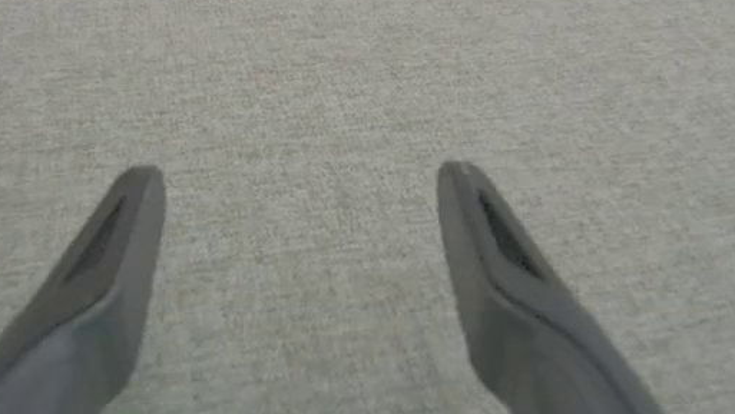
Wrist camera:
(1) What's the z-distance of the spot at (487,59) from the camera? [cm] Answer in JSON.
Solution: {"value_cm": 19.1}
(2) If I'm looking through this camera, how far away is the spot at (202,247)? [cm] Answer in JSON.
Solution: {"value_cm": 13.5}
(3) If I drew a straight line from the spot at (695,278) to the spot at (115,340), how long would it be? [cm] Answer in JSON.
Solution: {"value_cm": 11.2}
